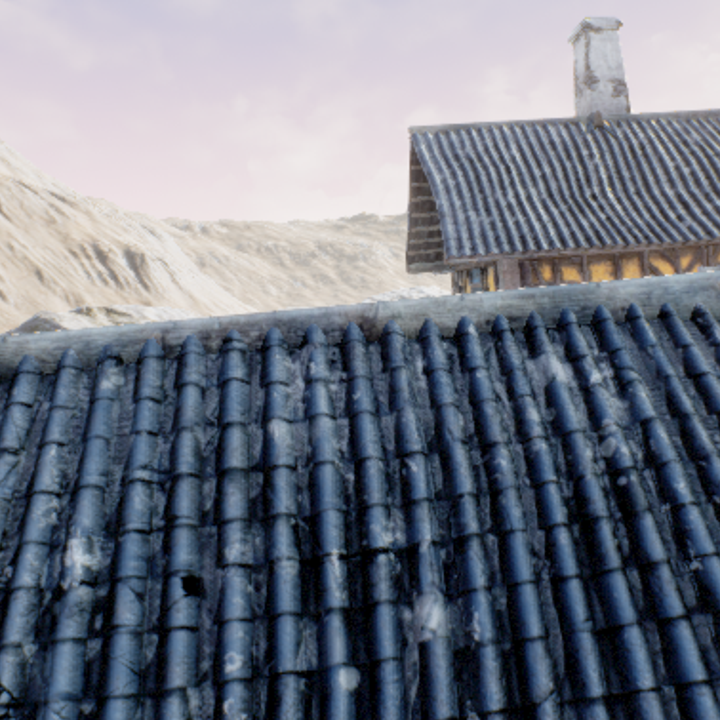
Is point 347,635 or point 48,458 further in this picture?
point 48,458

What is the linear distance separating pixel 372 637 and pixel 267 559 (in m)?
0.49

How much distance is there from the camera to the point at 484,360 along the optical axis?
2964mm

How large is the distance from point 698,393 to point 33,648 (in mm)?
2936

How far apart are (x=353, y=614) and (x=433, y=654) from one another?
0.32 m

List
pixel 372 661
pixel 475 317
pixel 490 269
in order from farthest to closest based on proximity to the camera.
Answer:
pixel 490 269, pixel 475 317, pixel 372 661

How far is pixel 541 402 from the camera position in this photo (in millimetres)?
2868

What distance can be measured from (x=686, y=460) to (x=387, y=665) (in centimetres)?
154

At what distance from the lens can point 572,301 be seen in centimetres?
310

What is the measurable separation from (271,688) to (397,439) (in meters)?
1.03

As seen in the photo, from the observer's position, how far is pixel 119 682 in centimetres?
229

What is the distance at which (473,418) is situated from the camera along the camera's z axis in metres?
2.83

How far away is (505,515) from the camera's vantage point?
2.58 metres

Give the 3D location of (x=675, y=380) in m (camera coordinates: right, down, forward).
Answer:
(1.51, 0.09, 2.86)

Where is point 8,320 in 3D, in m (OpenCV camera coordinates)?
(-28.55, -3.51, 51.50)

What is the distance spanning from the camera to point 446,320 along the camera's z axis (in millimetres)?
3069

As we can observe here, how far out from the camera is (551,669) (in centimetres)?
234

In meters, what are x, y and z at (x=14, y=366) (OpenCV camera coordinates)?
(-1.60, 0.01, 2.96)

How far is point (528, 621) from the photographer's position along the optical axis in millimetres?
2389

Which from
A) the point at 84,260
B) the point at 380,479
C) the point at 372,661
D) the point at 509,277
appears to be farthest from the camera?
the point at 84,260

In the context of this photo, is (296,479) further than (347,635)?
Yes

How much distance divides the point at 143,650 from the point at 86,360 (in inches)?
51.2

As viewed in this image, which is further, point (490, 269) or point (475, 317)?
point (490, 269)
